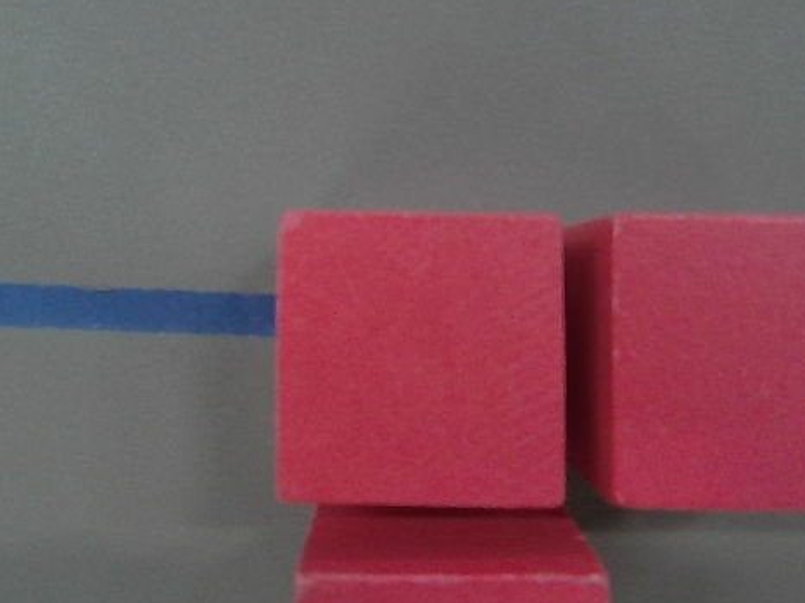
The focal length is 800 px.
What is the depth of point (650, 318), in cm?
13.8
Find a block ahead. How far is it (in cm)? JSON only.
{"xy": [422, 356], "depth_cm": 13.7}
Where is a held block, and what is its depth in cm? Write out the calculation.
Location: (448, 586)
Edges: (296, 577), (607, 577)
Apparent span = 607 − 296 = 311 px
Physical span ≈ 4.9 cm
Depth = focal length × physical span / apparent span = 800 × 4.9 / 311 = 12.6 cm
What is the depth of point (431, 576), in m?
0.127
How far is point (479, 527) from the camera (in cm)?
14.7
